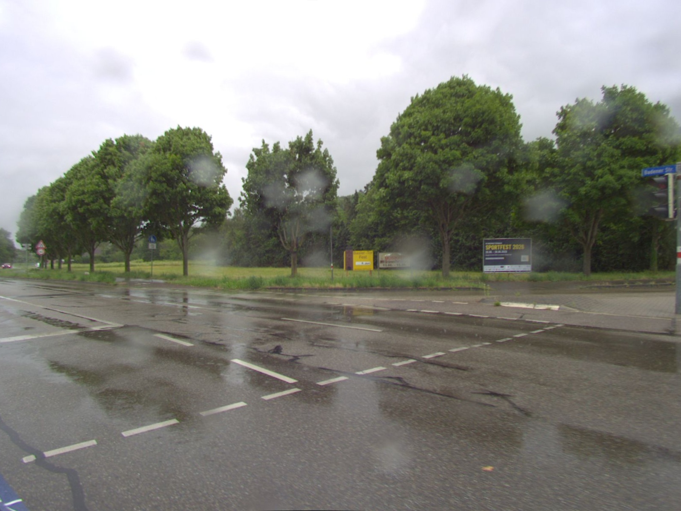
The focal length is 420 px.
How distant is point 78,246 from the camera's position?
166 feet

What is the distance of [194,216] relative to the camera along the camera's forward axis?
32339 mm

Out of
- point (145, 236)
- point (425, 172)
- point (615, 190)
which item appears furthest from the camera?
point (145, 236)

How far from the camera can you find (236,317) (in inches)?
425

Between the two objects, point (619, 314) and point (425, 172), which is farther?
point (425, 172)

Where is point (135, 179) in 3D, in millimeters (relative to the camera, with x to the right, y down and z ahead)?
(-13916, -4987, 28072)

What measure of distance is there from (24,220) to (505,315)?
72.8m

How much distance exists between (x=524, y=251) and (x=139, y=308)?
78.2 ft

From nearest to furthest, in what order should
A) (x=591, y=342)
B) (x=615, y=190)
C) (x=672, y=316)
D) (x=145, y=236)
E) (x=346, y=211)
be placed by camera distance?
(x=672, y=316), (x=615, y=190), (x=591, y=342), (x=145, y=236), (x=346, y=211)

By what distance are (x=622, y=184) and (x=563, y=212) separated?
123 inches

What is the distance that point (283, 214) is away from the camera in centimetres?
2702

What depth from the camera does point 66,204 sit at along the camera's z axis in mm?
34766

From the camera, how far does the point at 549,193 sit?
86.4 feet

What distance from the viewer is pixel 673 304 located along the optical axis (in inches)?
513

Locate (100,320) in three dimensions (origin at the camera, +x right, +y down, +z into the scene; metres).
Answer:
(-5.89, 1.55, 10.08)

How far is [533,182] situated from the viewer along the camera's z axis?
27.6 m

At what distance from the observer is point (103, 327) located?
9.11 meters

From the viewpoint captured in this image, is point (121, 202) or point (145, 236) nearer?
point (121, 202)

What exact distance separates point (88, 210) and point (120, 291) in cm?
1599

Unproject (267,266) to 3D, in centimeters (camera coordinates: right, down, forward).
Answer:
(-1207, 175, 6920)

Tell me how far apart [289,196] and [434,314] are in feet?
52.2

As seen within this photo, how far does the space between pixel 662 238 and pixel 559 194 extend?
676 inches

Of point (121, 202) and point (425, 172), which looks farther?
point (121, 202)
